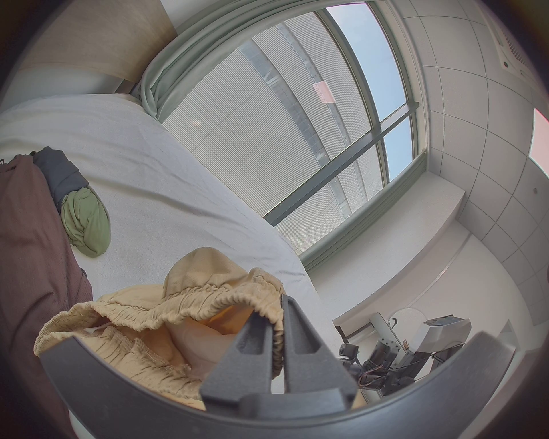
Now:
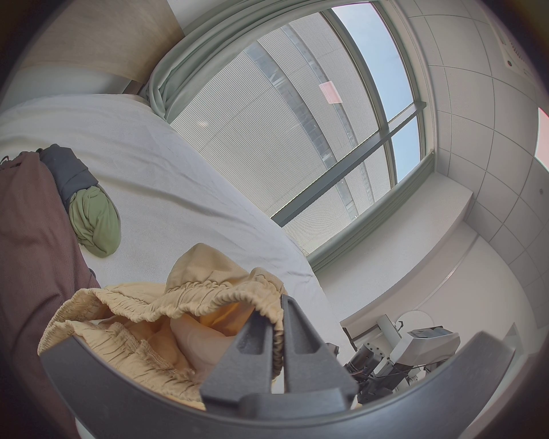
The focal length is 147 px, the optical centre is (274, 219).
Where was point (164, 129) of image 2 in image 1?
[156, 128]
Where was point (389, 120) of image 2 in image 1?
[382, 120]
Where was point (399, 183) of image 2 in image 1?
[391, 182]
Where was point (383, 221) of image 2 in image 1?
[375, 220]
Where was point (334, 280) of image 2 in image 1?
[325, 279]
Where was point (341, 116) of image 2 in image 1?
[335, 115]
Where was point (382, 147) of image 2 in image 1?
[374, 146]
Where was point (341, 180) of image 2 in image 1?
[334, 178]
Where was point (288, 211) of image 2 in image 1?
[281, 210]
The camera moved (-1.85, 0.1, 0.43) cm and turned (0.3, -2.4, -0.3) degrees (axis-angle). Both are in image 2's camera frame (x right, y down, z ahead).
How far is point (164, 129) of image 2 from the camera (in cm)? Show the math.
Match in image 1: (156, 128)
Lens distortion: too large to triangulate
Estimated depth ≈ 65.0 cm
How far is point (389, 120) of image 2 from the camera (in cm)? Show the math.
Match in image 1: (382, 120)
Lens distortion: too large to triangulate
Estimated depth ≈ 125.3 cm
